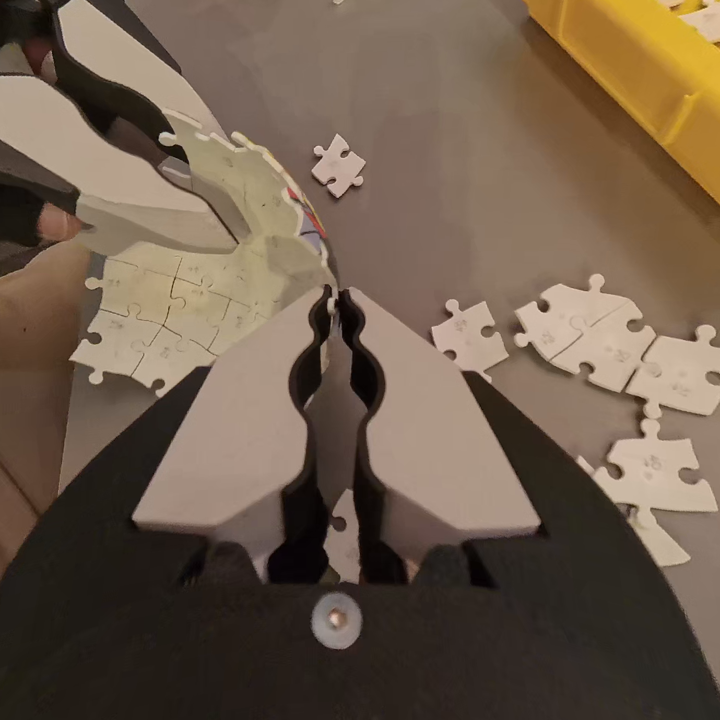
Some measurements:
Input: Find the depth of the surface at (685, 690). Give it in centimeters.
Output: 5.3
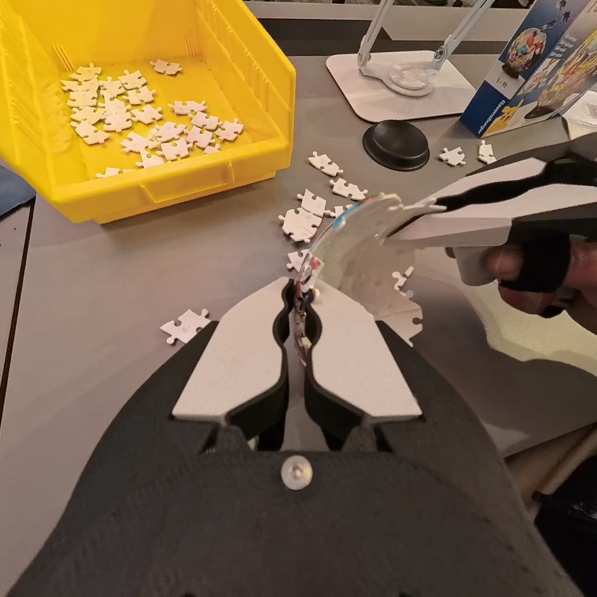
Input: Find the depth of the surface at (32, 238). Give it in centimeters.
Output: 23.0
